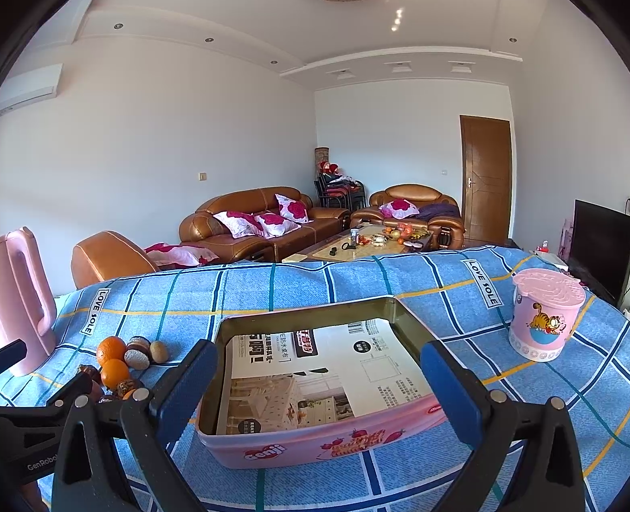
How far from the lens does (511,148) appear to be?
9.187 feet

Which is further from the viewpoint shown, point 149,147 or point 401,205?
point 401,205

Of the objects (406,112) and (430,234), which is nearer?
(430,234)

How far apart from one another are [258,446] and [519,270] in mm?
431

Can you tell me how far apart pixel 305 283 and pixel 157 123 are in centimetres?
258.8

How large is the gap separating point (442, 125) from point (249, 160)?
10.137 feet

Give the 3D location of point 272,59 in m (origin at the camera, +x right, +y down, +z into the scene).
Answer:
(-0.631, -2.888, 2.730)

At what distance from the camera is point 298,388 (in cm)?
20.7

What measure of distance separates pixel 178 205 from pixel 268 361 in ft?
8.31

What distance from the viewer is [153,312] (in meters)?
0.29

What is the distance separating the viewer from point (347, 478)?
11.6 cm

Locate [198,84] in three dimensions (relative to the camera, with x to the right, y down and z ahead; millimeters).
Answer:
(-1343, -2012, 2113)

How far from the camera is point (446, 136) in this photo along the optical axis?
3294 millimetres

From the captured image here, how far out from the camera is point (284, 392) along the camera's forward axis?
20.1cm

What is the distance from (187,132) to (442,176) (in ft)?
12.15

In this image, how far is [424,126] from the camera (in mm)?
3415

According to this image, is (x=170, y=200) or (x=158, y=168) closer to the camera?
(x=158, y=168)

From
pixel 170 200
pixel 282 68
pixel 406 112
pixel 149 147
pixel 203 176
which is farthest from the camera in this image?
pixel 406 112

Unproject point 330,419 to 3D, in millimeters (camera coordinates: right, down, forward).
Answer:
(12, 133, 170)

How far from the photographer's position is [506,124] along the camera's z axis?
2710mm

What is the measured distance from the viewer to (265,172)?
10.897 ft

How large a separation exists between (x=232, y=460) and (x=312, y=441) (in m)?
0.06

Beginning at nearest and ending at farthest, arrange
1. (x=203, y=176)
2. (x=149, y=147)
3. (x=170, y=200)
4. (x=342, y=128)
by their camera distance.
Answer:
1. (x=149, y=147)
2. (x=170, y=200)
3. (x=203, y=176)
4. (x=342, y=128)
